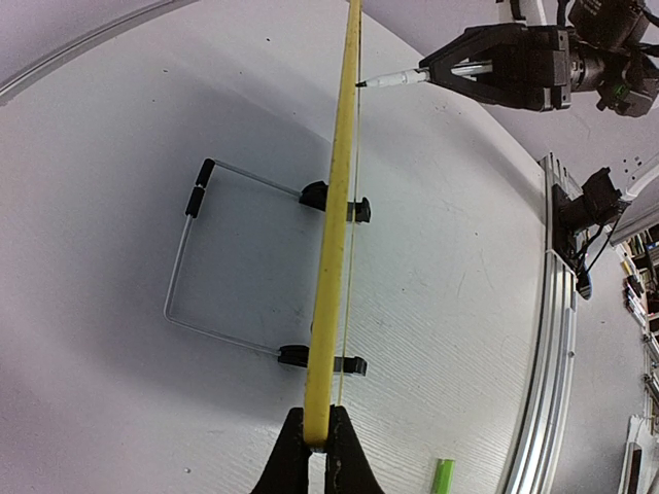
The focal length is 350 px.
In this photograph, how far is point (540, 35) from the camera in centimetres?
19.2

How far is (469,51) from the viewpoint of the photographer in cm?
21.2

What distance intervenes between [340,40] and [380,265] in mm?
403

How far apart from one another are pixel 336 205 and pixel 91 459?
0.254 m

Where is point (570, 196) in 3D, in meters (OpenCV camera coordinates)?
(0.580, -0.105, 0.667)

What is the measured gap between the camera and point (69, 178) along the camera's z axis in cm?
25.6

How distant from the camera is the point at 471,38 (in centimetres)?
21.1

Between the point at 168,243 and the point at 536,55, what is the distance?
0.329 metres

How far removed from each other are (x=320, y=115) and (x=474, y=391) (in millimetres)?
376

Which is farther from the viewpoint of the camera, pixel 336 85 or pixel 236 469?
pixel 336 85

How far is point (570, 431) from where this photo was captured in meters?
0.372

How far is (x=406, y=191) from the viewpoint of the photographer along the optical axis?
0.425m

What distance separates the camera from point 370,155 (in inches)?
16.71

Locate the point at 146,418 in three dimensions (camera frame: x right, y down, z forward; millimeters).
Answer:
(-128, 130, 213)

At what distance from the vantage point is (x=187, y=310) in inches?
10.26

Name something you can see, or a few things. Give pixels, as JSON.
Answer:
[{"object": "wire stand", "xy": [207, 257]}]

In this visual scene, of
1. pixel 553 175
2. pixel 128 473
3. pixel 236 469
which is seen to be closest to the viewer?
pixel 128 473

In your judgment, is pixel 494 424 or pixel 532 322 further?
pixel 532 322
